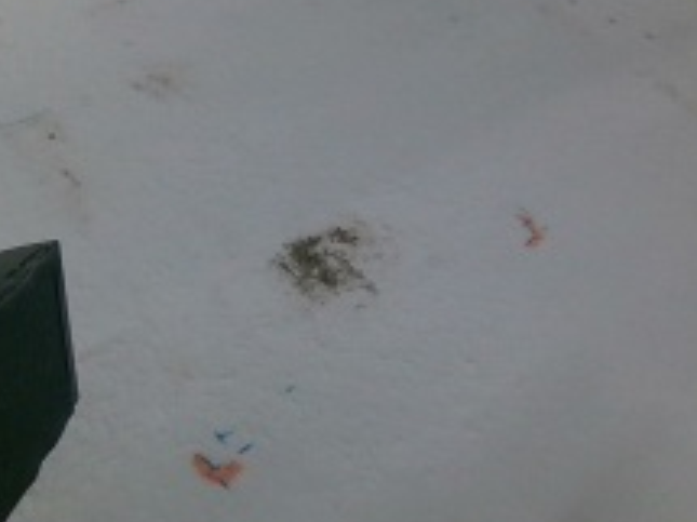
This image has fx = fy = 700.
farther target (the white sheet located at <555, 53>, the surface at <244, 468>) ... the white sheet located at <555, 53>
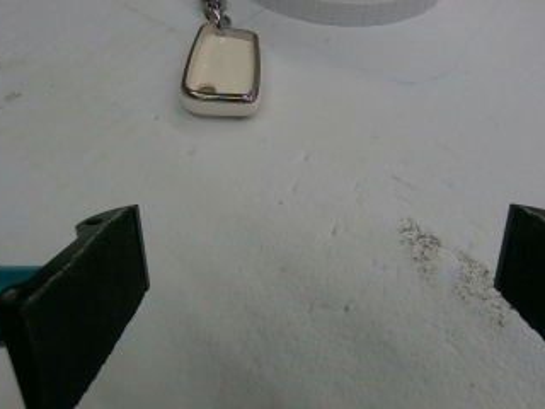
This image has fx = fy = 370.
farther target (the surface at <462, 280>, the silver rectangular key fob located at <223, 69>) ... the silver rectangular key fob located at <223, 69>
